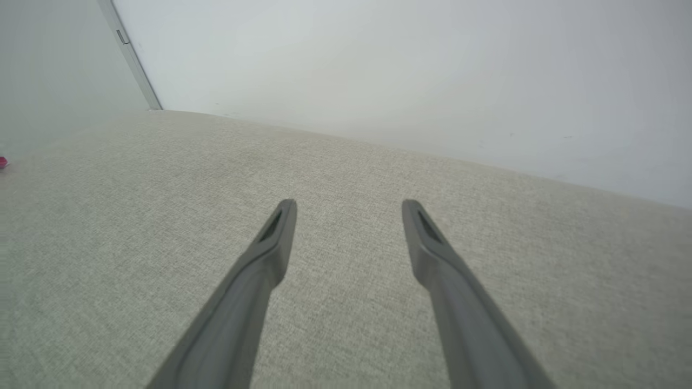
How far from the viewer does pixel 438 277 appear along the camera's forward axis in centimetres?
7.4

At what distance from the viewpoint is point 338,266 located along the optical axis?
0.178m

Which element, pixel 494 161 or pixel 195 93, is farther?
pixel 195 93

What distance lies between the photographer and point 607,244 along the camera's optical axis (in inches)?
7.32

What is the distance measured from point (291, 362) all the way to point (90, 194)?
280 mm

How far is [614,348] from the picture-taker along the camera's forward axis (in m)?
0.129

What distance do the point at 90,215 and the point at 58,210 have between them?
4.5 cm

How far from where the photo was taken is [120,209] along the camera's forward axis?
0.238 meters

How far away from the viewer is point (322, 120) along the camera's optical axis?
564 mm

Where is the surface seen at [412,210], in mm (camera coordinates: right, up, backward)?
(25, -7, -96)

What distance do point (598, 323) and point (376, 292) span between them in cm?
12.5

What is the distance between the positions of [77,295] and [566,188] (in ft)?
1.353

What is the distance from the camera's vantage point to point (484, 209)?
220 millimetres

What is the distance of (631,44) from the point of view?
0.293 meters

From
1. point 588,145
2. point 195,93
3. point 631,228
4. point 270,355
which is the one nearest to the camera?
point 270,355

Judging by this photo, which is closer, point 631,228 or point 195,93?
point 631,228

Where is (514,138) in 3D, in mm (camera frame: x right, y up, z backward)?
(268, 84, -412)

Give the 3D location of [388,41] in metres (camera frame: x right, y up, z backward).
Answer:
(0.070, 0.239, -0.418)

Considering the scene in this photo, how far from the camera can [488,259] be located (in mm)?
178

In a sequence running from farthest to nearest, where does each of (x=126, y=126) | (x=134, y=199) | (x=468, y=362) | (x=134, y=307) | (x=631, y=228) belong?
(x=126, y=126) → (x=134, y=199) → (x=631, y=228) → (x=134, y=307) → (x=468, y=362)

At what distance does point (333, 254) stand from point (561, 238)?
169 millimetres

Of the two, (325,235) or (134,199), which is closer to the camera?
(325,235)

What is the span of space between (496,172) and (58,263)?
400 mm
